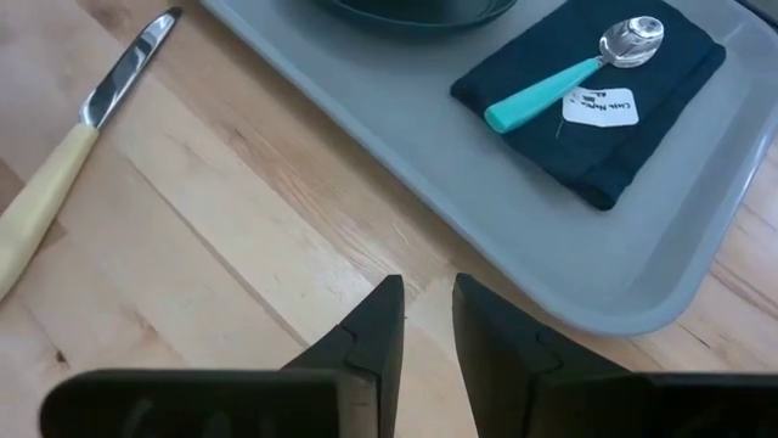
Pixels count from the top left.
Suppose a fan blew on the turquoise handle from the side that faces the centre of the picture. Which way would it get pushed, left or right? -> right
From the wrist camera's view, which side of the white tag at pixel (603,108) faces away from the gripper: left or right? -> right
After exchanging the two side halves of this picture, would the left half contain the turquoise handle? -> yes
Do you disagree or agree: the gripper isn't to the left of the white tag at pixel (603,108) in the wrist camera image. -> disagree
